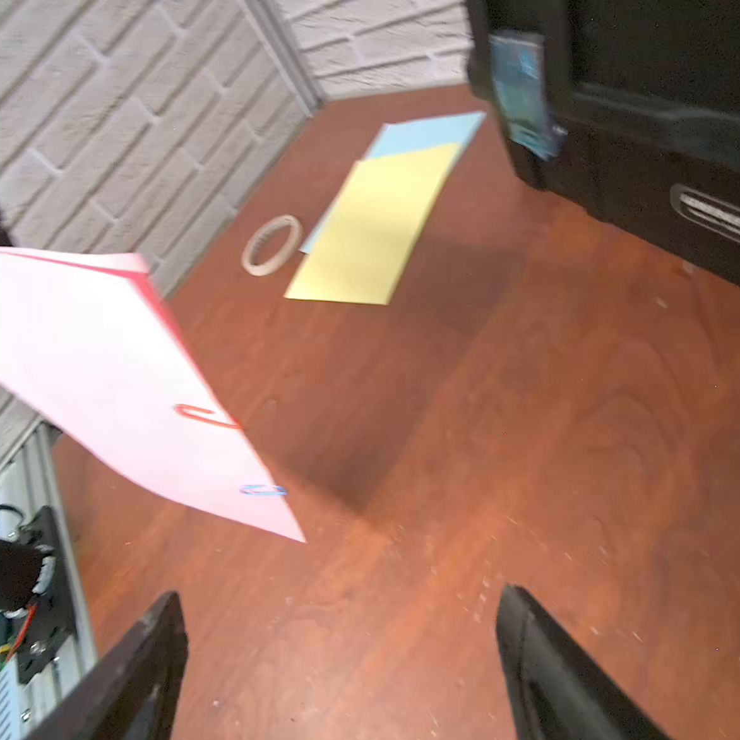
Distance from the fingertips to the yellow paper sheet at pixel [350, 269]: 372 millimeters.
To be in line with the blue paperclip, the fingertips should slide 48 millimeters to the left.
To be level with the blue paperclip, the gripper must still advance 116 millimeters.
